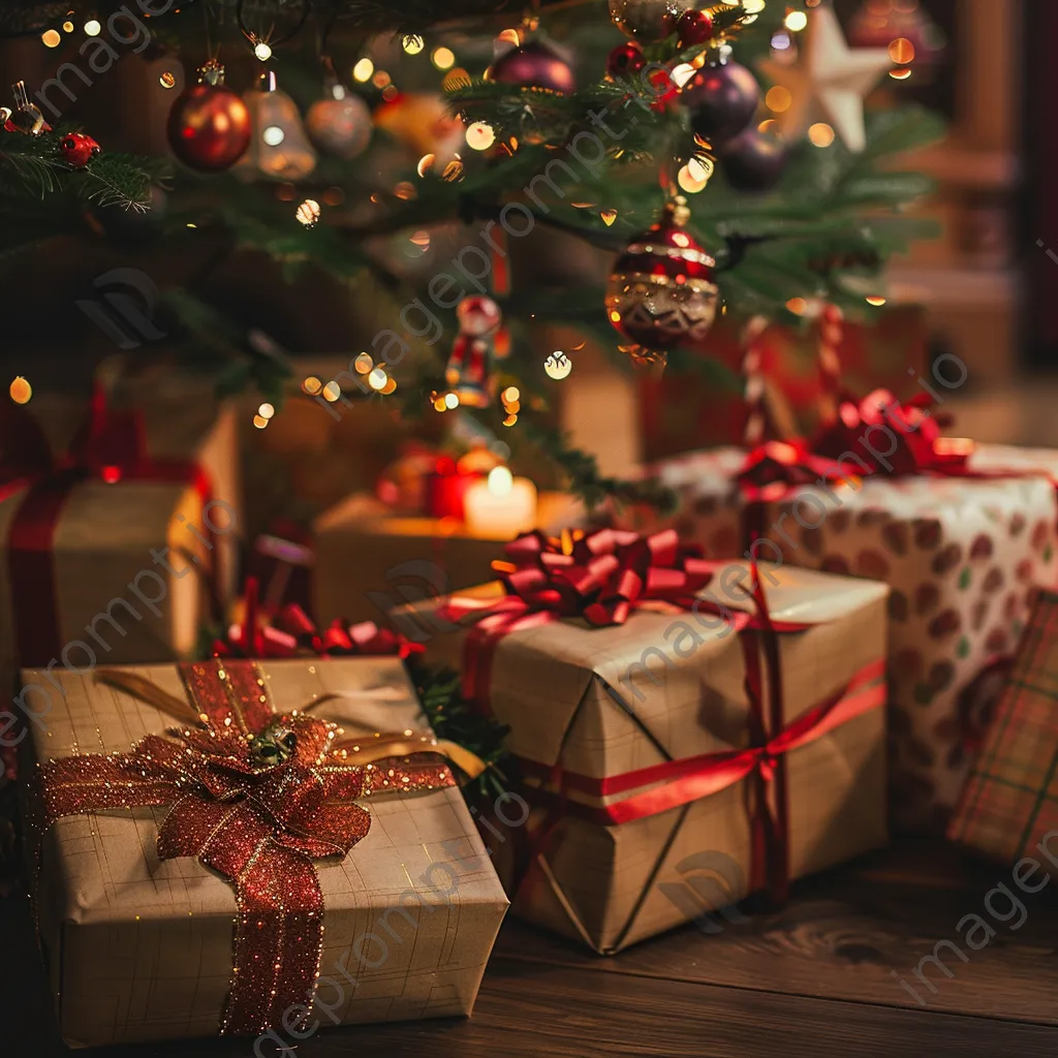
Prompt: Which of the lit candle at (500, 505) and the hanging bauble at (663, 290) is at the front, depth-wise?
Response: The hanging bauble

Prompt: Which of the point at (24, 461) and the red ribbon bow at (613, 599) is at the front, depth-wise?
Response: The red ribbon bow at (613, 599)

Prompt: Which of the point at (74, 566) and the kraft paper wrapped present at (672, 724) is at the front, depth-wise?
Response: The kraft paper wrapped present at (672, 724)

